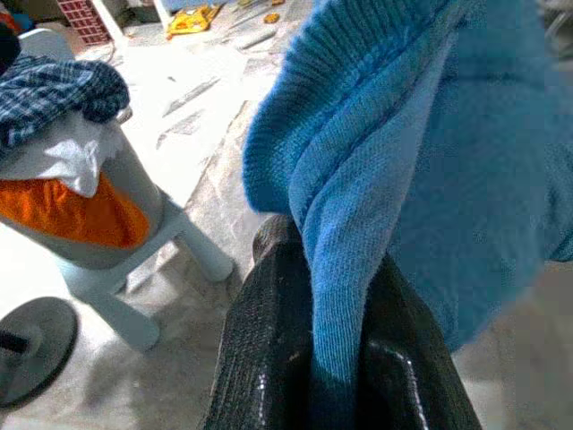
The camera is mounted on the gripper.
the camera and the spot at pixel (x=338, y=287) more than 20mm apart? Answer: yes
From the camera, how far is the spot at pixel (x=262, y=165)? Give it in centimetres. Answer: 7.6cm
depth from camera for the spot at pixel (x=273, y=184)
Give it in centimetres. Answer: 7.7cm
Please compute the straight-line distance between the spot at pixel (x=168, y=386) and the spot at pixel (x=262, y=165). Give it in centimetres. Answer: 92.8cm
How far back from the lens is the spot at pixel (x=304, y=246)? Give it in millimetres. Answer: 65mm
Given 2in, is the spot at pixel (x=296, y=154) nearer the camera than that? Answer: no
